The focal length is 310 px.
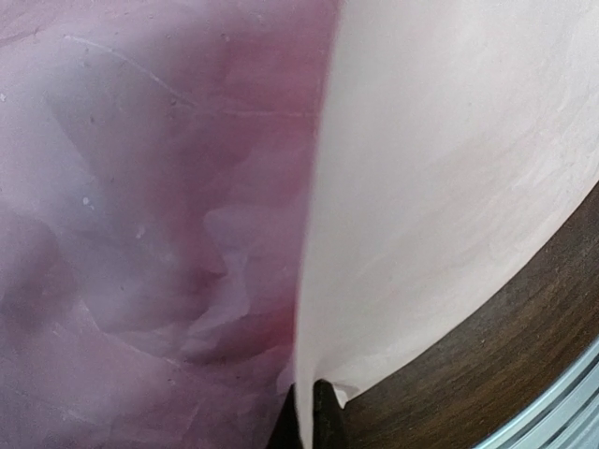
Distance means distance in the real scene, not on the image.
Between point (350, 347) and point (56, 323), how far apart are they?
0.324 feet

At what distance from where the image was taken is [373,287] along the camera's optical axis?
99 millimetres

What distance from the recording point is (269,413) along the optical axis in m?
0.09

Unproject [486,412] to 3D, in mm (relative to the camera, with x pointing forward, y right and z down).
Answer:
(109, 80, 80)

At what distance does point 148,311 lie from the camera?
85 millimetres

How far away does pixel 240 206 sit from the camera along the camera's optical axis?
0.09 meters

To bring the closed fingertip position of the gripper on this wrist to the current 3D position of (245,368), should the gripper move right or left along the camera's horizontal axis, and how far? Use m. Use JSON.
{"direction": "left", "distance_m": 0.020}

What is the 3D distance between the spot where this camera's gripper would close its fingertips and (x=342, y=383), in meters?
0.01

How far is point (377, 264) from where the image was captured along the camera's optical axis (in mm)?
99

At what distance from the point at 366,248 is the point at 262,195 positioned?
36 millimetres

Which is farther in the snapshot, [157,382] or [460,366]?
[460,366]

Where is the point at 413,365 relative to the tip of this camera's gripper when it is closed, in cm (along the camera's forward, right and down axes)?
(0.9, 3.7, -0.6)

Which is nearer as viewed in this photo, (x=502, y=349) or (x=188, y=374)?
(x=188, y=374)

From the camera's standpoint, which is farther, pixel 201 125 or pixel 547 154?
pixel 547 154

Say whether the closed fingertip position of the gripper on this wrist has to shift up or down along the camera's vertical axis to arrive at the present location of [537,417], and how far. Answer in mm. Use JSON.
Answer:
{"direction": "down", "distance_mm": 44}

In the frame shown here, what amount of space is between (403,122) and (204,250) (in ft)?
0.25

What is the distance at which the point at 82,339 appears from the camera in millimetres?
80

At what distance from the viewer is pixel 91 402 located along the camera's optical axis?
3.15 inches

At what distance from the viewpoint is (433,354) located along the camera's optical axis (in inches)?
4.10

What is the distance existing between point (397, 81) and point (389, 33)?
0.02 metres

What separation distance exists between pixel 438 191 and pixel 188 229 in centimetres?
8.4

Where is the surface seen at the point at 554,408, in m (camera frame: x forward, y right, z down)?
(0.118, 0.137, 0.097)

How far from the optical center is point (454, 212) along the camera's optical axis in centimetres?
10.5

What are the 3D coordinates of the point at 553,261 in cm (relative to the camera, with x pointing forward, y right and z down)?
(11.6, 11.5, 1.3)

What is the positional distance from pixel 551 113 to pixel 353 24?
0.336 feet
